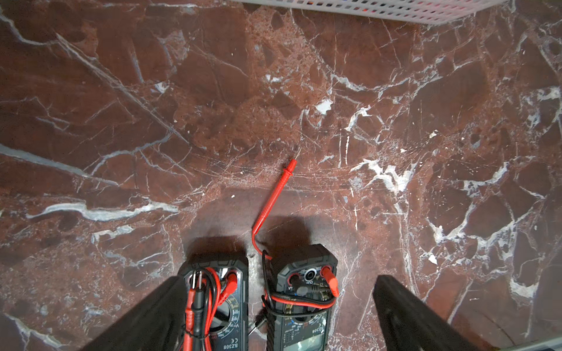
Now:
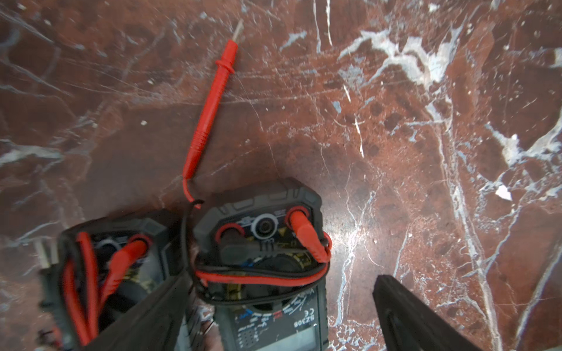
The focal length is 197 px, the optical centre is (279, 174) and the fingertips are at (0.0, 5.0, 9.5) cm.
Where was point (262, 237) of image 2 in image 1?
[308, 280]
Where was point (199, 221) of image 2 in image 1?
[281, 270]
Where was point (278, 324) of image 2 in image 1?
[304, 330]
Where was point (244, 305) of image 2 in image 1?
[291, 317]
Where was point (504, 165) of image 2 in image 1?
[434, 243]
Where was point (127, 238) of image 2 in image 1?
[225, 272]
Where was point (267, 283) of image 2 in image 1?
[308, 305]
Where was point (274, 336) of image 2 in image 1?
[301, 337]
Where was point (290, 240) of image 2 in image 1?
[320, 282]
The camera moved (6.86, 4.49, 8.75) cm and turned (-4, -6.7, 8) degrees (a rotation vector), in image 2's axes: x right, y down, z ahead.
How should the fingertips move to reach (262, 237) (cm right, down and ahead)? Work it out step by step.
In image 1: (308, 280)
Lens distortion: small
With the camera's turn undone = (308, 280) rotated by (4, 6.7, -8) degrees = (344, 259)
Disparity in x = 344 - 262 = 82 px
Pixels from centre = 344 - 279 = 65 px
Depth = (focal length * move right - pixels from centre * move ahead) / disparity = (197 * 6.86 - 65 * 8.75) / 82 = (1351.42 - 568.75) / 82 = 782.67 / 82 = 9.5 cm
Right of the camera = (x - centre x) * depth / focal length = (262 - 279) * 9.5 / 197 = -0.8 cm
Down from the camera = (y - centre y) * depth / focal length = (237 - 174) * 9.5 / 197 = 3.0 cm
From the fingertips = (right, down, depth) - fingertips = (-0.8, 3.0, 9.5) - (0.0, 5.0, 9.5) = (-0.8, -2.0, 0.0) cm
Between the fingers? no
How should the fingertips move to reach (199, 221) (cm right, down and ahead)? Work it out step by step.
In image 1: (281, 270)
Lens distortion: small
With the camera's turn undone = (281, 270) rotated by (4, 6.7, -8) degrees = (316, 252)
Disparity in x = 316 - 199 = 117 px
Pixels from centre = 316 - 279 = 37 px
Depth = (focal length * move right - pixels from centre * move ahead) / disparity = (197 * 6.86 - 37 * 8.75) / 117 = (1351.42 - 323.75) / 117 = 1027.67 / 117 = 8.8 cm
Right of the camera = (x - centre x) * depth / focal length = (199 - 279) * 8.8 / 197 = -3.6 cm
Down from the camera = (y - centre y) * depth / focal length = (221 - 174) * 8.8 / 197 = 2.1 cm
From the fingertips = (right, down, depth) - fingertips = (-3.6, 2.1, 8.8) - (0.0, 5.0, 9.5) = (-3.6, -2.9, -0.7) cm
Between the fingers? no
